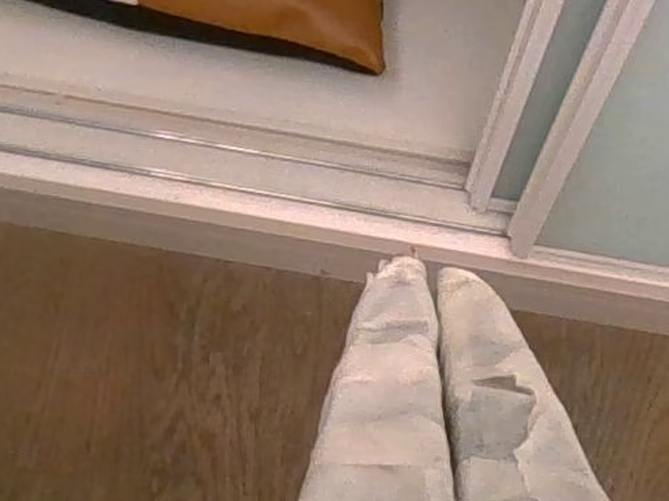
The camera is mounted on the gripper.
**Question:** Is the separation between pixel (200,126) and the camera under 32 cm? Write 1 for yes and 0 for no.
**Answer:** 0

**Question:** For this image, determine the depth of the floor track at (42,136).
**Answer:** 78.8 cm.

**Question:** Find the distance between the wooden floor at (16,455) and the camera.
**Answer:** 70.9 cm.

**Question:** What is the direct line distance between pixel (64,45) and the wooden floor at (16,455)?
**Answer:** 37.7 cm.

**Question:** At what distance from the camera does pixel (494,221) appear?
**Answer:** 76.8 cm.

**Question:** Which has the larger depth value, pixel (64,45) or pixel (560,201)?
**Answer:** Pixel (64,45).

